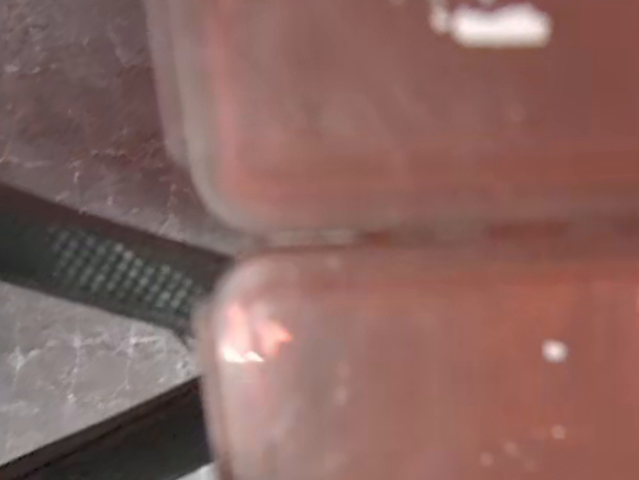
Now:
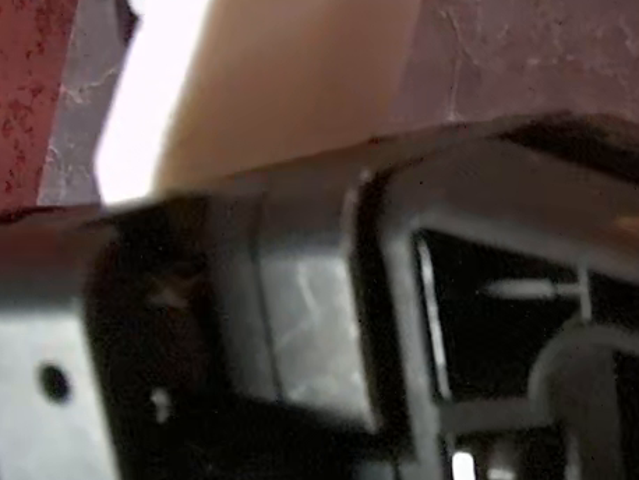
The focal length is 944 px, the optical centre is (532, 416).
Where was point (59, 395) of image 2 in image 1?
moved
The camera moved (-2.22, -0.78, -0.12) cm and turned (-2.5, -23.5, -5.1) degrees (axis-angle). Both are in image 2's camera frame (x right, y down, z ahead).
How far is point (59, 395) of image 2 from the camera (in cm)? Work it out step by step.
In image 1: it moved, so can't triangulate
Depth by eye ≈ 7.2 cm
